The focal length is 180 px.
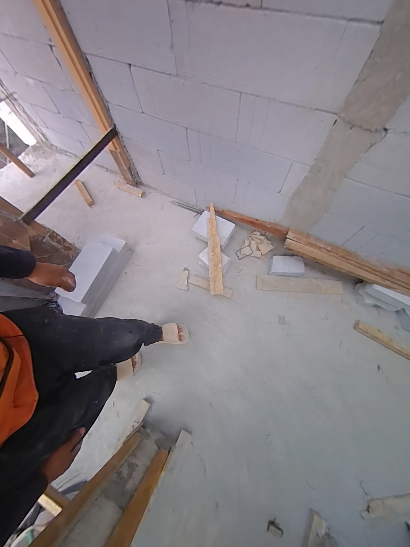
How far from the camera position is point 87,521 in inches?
18.34

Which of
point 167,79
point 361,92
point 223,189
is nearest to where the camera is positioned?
point 361,92

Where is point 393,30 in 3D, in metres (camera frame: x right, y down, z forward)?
(0.483, -0.625, 0.466)

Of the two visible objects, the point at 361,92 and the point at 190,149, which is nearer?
the point at 361,92

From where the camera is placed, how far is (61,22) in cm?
95.1

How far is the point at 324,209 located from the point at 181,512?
1.685 m

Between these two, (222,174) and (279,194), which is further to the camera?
(222,174)

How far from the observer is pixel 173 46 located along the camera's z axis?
730mm

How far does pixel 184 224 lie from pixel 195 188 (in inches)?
11.49

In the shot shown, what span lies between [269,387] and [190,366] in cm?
48.8

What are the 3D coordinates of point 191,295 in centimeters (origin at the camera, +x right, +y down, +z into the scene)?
(-9.5, 15.9, 130.9)

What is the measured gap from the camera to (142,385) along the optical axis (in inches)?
43.40

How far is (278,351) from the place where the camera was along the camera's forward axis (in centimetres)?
115.6

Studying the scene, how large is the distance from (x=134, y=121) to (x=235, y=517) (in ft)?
7.656

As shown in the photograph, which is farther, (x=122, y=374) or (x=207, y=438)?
(x=122, y=374)

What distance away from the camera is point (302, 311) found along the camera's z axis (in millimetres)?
1222

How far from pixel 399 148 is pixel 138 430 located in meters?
1.633

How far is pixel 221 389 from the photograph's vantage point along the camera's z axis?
1.092 metres

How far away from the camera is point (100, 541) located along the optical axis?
438 millimetres

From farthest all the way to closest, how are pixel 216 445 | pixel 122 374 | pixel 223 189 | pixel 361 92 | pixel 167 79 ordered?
pixel 223 189, pixel 122 374, pixel 216 445, pixel 167 79, pixel 361 92

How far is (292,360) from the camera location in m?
1.144

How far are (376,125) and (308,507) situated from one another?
5.477 ft

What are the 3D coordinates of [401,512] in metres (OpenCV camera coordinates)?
(0.945, 1.147, 0.871)
